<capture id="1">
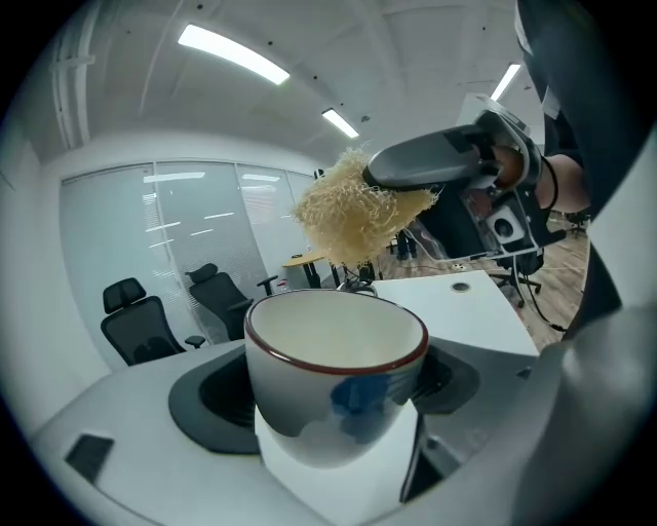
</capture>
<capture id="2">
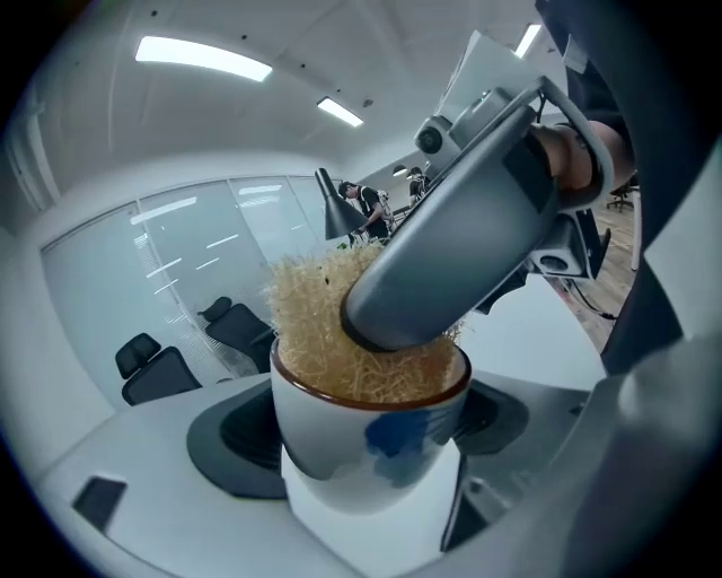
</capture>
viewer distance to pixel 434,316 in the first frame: 0.35 m
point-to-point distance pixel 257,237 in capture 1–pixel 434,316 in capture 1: 2.24 m
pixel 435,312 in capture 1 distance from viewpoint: 0.36 m
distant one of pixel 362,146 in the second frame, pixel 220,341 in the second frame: pixel 362,146 in the second frame
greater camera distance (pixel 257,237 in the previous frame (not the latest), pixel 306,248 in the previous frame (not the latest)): pixel 306,248 in the previous frame (not the latest)
